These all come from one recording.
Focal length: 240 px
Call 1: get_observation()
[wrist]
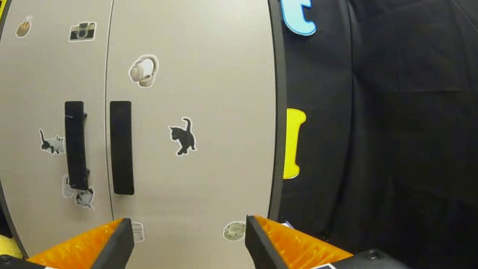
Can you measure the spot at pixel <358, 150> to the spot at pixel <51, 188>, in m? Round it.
roughly 0.96 metres
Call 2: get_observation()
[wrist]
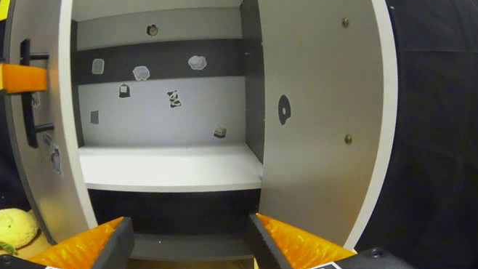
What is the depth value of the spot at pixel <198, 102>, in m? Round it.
Approximately 0.63 metres.
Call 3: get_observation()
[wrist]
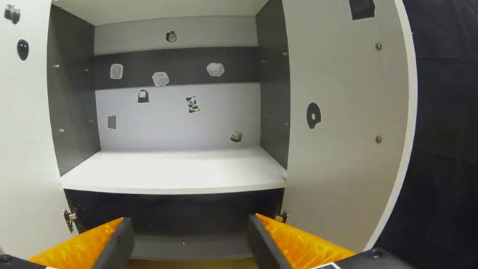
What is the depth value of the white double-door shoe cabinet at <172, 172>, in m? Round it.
Close to 0.48 metres.
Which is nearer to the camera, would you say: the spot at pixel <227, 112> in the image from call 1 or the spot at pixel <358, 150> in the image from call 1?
Pretty sure it's the spot at pixel <227, 112> in the image from call 1.
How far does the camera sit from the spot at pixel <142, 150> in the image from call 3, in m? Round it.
Roughly 0.64 metres from the viewpoint.
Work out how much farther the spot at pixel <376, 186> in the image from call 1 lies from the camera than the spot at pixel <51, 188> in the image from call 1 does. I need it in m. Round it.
Around 0.49 metres, I think.
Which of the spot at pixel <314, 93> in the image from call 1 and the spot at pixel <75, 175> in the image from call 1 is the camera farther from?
The spot at pixel <314, 93> in the image from call 1, I'd say.
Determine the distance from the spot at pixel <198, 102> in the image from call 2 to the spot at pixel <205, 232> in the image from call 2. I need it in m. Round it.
Best guess: 0.39 metres.
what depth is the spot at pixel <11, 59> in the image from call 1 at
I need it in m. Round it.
Around 0.23 metres.
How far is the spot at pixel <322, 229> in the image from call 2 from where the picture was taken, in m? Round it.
0.20 metres.
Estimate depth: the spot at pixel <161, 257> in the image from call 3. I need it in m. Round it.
0.44 metres from the camera.
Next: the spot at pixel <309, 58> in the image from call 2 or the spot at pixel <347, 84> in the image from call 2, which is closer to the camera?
That would be the spot at pixel <347, 84> in the image from call 2.
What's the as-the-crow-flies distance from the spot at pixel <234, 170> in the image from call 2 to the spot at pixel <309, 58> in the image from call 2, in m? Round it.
roughly 0.31 metres
